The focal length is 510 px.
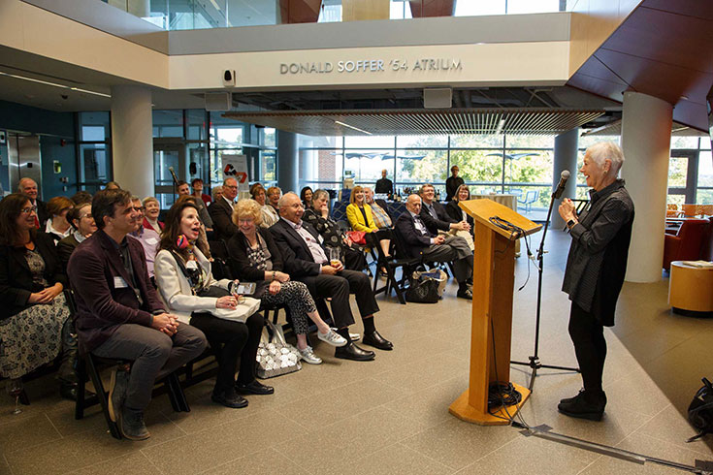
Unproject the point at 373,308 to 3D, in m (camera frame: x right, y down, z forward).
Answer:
(0.16, 0.64, 4.54)

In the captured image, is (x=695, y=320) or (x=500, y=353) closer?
(x=500, y=353)

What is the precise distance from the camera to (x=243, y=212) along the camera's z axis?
407 centimetres

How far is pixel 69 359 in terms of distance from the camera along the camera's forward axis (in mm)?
3537

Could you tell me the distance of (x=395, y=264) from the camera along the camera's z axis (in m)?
6.18

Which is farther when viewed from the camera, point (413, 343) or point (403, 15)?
point (403, 15)

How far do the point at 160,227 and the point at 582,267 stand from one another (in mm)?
4477

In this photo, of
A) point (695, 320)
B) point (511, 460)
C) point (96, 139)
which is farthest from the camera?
point (96, 139)

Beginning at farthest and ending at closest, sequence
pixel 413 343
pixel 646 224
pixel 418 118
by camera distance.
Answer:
pixel 418 118 > pixel 646 224 > pixel 413 343

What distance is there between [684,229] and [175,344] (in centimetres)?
807

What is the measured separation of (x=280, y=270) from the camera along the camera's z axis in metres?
4.36

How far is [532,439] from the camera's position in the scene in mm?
2949

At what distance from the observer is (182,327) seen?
3.19 m

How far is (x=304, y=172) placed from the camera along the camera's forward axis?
18750mm

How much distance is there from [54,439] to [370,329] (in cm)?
250

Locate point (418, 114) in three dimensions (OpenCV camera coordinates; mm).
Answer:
(1250, -2471, 10242)

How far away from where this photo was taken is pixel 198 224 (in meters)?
3.53

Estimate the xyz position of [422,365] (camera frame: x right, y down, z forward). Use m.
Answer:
(0.53, 1.04, 4.11)

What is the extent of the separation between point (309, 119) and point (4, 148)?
7053mm

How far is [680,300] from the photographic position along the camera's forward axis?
5746 mm

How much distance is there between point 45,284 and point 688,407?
14.7ft

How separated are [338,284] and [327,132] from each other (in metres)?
11.3

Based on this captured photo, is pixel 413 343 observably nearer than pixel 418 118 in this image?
Yes
